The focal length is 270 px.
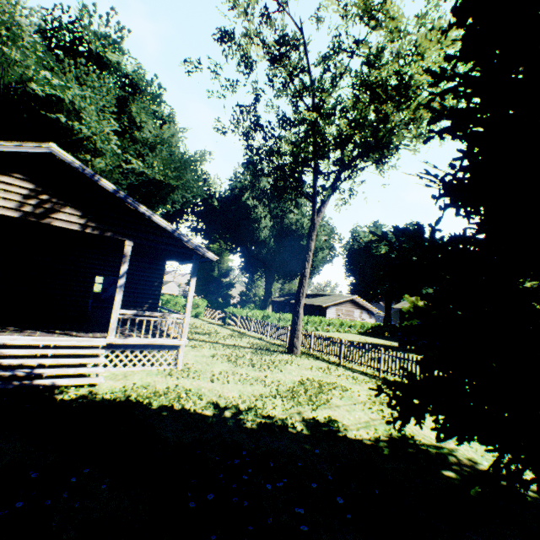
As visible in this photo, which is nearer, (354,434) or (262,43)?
(354,434)

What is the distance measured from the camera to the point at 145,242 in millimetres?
9836

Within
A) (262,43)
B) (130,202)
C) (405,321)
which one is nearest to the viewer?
(405,321)

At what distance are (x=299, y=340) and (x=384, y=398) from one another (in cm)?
723

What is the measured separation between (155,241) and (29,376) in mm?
5415

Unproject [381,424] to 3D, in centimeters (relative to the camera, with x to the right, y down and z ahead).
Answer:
(313, 434, 757)

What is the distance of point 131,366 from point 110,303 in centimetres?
1495

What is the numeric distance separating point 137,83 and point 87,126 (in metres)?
10.6

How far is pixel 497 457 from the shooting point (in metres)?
4.39

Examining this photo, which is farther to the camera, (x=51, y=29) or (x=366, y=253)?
(x=366, y=253)

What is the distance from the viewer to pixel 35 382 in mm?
6973

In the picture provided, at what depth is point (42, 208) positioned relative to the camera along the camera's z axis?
8.19 meters

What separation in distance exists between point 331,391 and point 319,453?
4.59m

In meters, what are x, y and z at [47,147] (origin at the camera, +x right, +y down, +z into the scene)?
(-6.47, -3.57, 7.86)

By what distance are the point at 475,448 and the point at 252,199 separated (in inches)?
1520

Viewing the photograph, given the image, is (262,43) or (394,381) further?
(262,43)

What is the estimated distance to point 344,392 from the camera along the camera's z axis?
399 inches

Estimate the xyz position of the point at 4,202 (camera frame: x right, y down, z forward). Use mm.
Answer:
(-7578, -1940, 7711)

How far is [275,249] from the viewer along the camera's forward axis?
43938 millimetres

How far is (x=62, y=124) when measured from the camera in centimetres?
1822

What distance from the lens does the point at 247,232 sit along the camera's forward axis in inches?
1524

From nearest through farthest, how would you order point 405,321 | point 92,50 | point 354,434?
point 354,434
point 405,321
point 92,50

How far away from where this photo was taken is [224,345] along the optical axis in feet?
53.4
